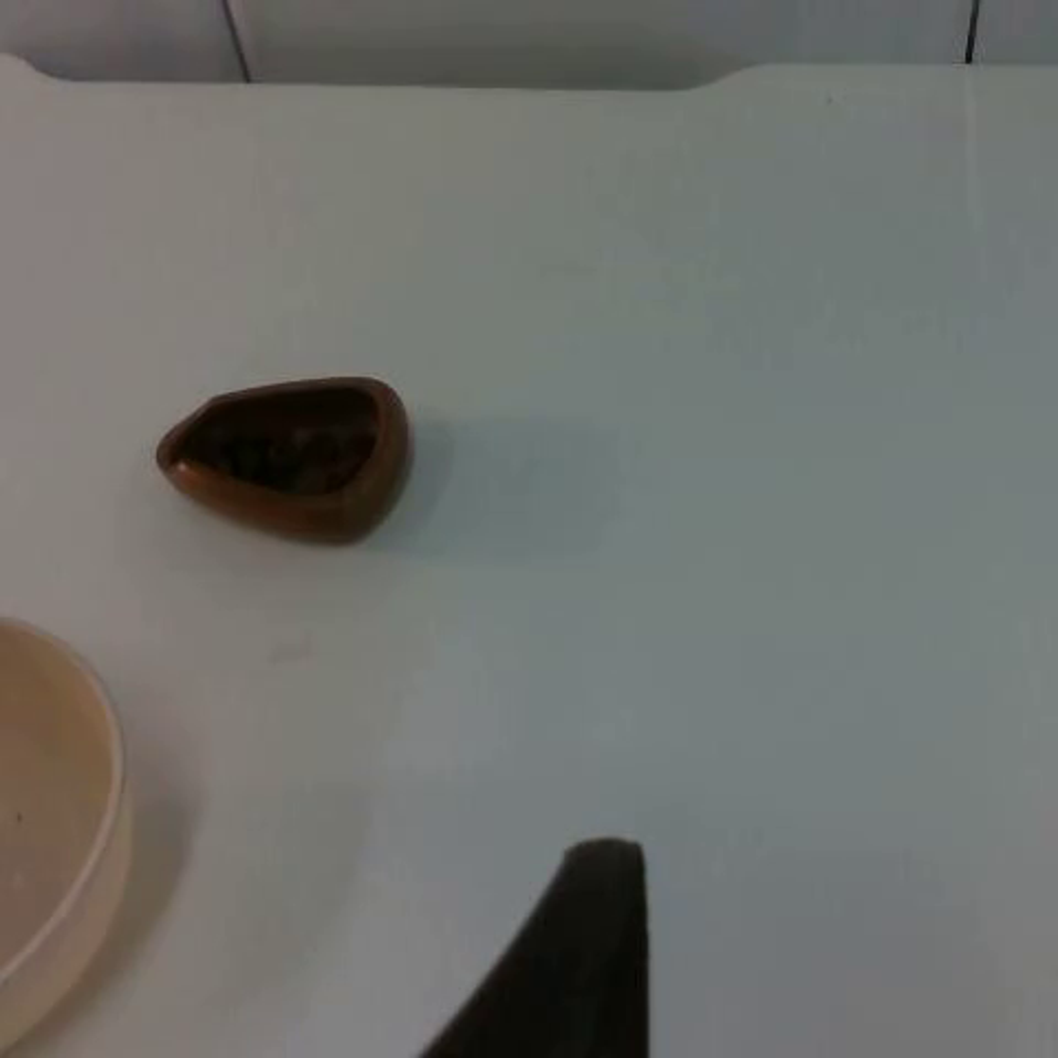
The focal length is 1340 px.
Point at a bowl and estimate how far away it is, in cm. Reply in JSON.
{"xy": [67, 814], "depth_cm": 43.1}
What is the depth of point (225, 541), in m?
0.518
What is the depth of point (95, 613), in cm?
49.7
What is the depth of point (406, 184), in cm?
66.6
